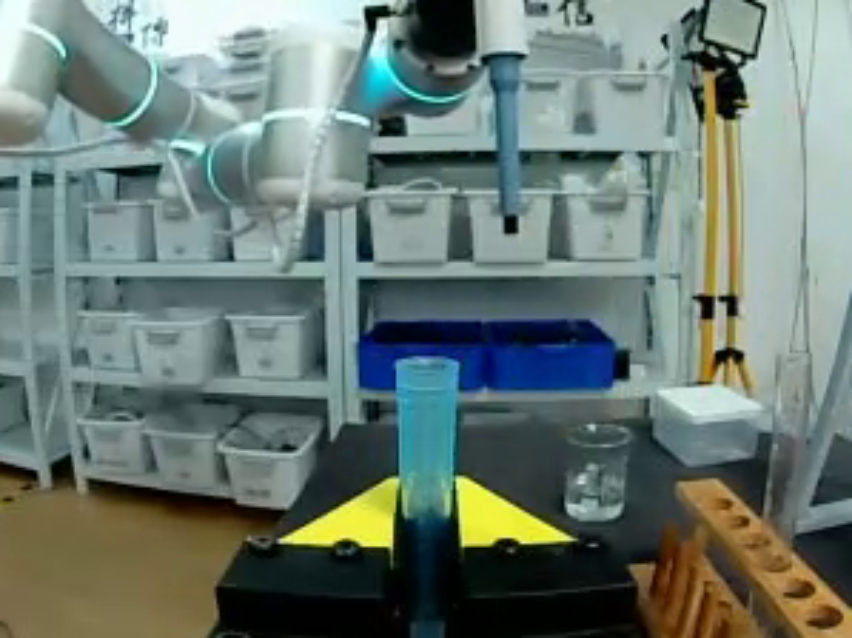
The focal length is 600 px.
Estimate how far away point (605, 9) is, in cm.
243.7
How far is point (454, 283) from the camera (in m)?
2.527
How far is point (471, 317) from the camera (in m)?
2.528
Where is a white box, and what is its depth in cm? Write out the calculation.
Pixel: (277, 343)
Opposite edges: (233, 348), (319, 342)
Size in pixels = √((319 - 233)² + (348 - 342)²) = 86 px
Actual size ≈ 31.3 cm
Depth = focal length · actual size / size in pixels = 600 · 31.3 / 86 = 218.4 cm
